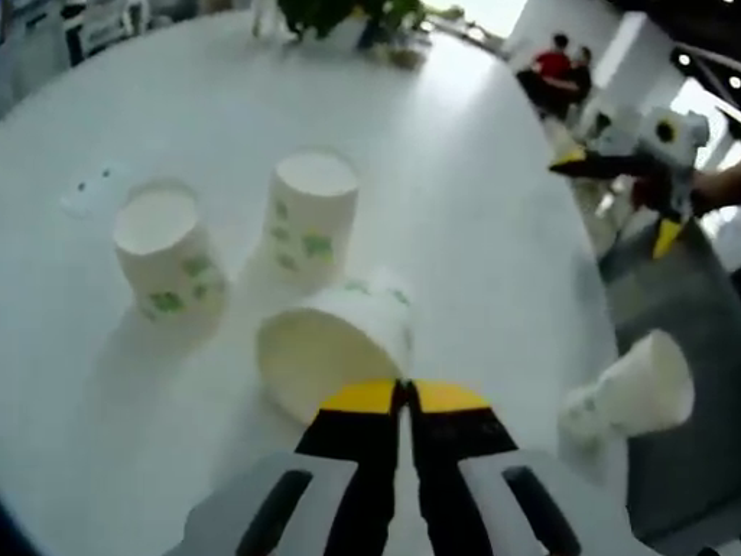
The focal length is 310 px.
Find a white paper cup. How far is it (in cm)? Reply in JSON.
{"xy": [315, 182], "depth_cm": 16.5}
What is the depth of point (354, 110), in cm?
41.9
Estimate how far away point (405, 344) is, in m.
0.130
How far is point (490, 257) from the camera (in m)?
0.302
